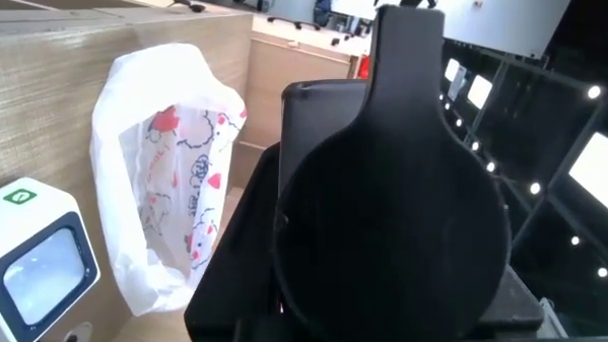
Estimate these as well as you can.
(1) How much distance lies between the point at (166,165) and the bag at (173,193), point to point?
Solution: 1.7 inches.
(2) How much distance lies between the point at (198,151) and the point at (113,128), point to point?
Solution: 7.1 inches.
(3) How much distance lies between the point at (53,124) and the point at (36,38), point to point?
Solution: 3.2 inches.
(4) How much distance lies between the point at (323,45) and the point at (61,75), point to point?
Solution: 25.3 inches.
